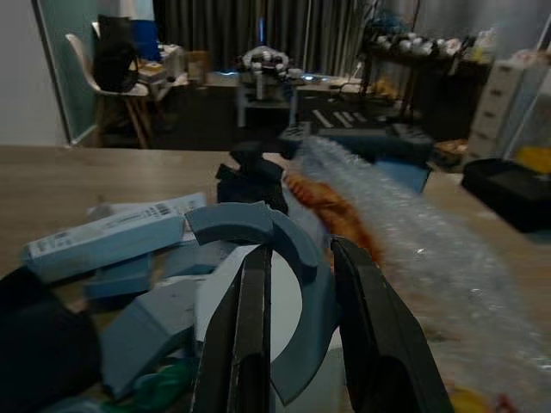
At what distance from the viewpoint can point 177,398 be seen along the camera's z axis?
20.4 centimetres

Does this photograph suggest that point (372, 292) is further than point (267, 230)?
No

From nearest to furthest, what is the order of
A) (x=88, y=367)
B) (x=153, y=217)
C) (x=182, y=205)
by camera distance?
(x=88, y=367)
(x=153, y=217)
(x=182, y=205)

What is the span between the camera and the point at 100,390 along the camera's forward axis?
211 millimetres

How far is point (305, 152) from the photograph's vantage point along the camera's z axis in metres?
0.40

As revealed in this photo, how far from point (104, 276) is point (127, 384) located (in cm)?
12.2

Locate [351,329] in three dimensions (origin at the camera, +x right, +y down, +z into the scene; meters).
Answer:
(0.017, 0.029, 0.080)

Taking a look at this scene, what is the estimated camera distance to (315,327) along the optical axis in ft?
0.28

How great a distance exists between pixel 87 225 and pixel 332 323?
0.29 m

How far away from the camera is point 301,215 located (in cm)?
24.4

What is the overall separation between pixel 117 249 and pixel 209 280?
130 millimetres

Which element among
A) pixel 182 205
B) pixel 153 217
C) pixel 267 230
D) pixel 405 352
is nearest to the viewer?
pixel 405 352

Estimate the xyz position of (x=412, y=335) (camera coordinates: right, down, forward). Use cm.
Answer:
(2.7, 2.7, 7.0)

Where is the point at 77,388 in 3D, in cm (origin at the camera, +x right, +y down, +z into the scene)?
(-11.7, 10.9, 20.4)

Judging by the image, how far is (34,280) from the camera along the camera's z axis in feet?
0.87

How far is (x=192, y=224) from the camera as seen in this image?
10.7cm

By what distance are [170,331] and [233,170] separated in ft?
0.69

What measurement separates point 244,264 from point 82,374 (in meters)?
0.18

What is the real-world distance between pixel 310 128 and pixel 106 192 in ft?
0.92

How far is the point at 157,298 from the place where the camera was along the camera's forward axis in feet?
0.82

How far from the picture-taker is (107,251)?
0.31 m

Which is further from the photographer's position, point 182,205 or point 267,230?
point 182,205

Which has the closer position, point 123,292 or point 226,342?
point 226,342
